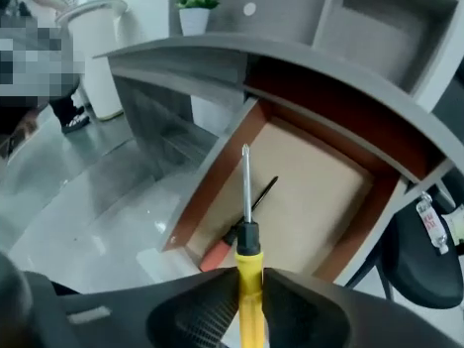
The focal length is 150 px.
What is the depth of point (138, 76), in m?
0.228
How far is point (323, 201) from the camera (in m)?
0.185
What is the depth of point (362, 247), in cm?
12.5
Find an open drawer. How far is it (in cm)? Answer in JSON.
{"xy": [320, 194], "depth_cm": 18.6}
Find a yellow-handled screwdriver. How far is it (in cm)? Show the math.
Position in the image: (249, 298)
Edge pixels: (235, 252), (261, 251)
Size in the image = sqrt((261 - 235)**2 + (252 - 251)**2) = 26 px
Actual size ~ 1.9 cm
Distance from the camera = focal length * actual size / size in the image = 150 * 1.9 / 26 = 11.0 cm
